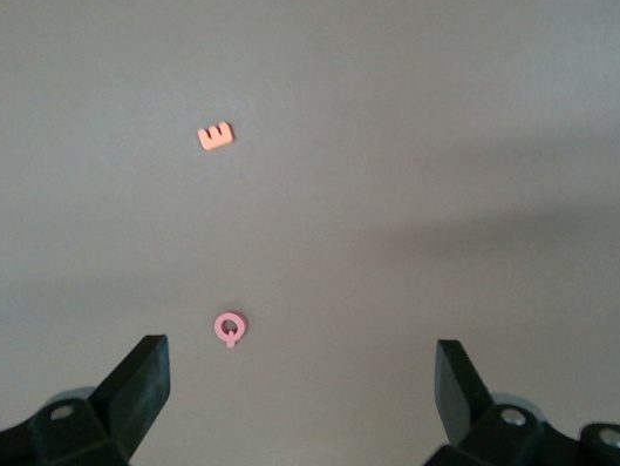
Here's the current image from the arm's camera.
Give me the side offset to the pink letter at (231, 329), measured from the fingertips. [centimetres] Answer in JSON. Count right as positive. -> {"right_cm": -9.9}
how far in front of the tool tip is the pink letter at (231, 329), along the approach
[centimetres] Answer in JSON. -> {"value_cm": 31.6}
